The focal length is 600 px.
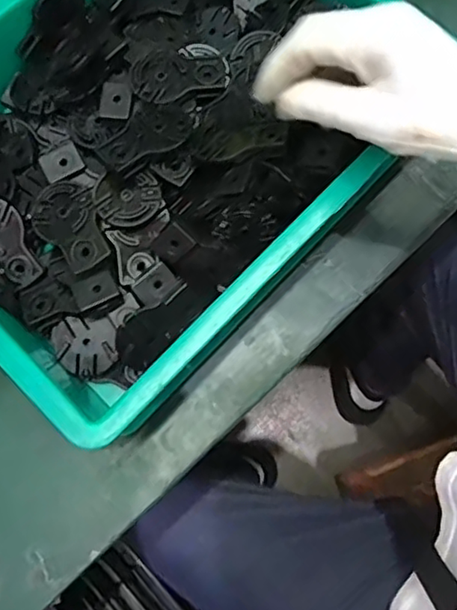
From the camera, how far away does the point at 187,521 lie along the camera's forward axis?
0.61 meters

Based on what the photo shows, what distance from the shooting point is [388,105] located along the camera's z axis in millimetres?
289

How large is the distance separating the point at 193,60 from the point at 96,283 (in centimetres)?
16.5

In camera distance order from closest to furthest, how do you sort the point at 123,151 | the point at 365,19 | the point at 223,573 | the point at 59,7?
the point at 365,19 < the point at 123,151 < the point at 59,7 < the point at 223,573

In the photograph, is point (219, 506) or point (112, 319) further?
point (219, 506)

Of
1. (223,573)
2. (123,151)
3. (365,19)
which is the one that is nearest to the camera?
(365,19)

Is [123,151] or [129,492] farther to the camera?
[129,492]

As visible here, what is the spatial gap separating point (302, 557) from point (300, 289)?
0.28 metres

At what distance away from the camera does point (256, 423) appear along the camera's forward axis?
1131 millimetres

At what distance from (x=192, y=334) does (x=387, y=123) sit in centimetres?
15.8

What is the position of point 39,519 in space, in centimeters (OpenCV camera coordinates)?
(-12.2, 13.8, 40.5)

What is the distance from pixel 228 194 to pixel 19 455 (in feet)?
0.73

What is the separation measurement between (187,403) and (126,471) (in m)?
0.06

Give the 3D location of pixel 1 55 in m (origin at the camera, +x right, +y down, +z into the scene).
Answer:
(-0.167, -0.184, 0.433)

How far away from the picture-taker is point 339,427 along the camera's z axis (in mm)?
1123

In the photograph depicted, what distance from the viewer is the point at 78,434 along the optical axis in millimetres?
334

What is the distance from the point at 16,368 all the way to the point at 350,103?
0.23 metres

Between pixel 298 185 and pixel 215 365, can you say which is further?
pixel 215 365

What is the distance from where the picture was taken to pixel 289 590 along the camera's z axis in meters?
0.56

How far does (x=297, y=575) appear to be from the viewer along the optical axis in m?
0.56

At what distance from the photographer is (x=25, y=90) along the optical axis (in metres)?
0.43

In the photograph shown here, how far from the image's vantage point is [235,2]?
446mm

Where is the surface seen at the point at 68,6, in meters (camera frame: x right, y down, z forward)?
(-0.113, -0.211, 0.411)
